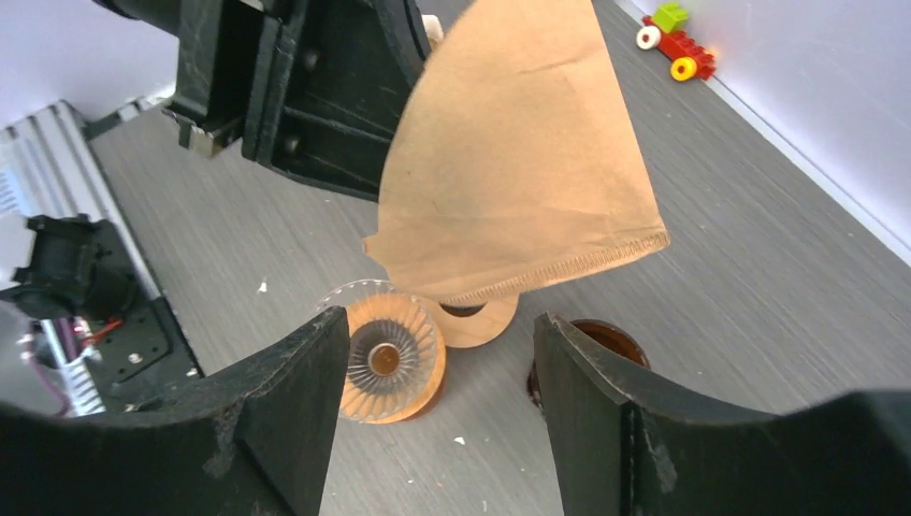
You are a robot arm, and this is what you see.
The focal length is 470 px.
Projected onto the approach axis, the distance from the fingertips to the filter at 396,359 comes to 102 millimeters.
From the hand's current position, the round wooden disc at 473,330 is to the right.
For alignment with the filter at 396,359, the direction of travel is left.
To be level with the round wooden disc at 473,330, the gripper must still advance 175 millimeters.
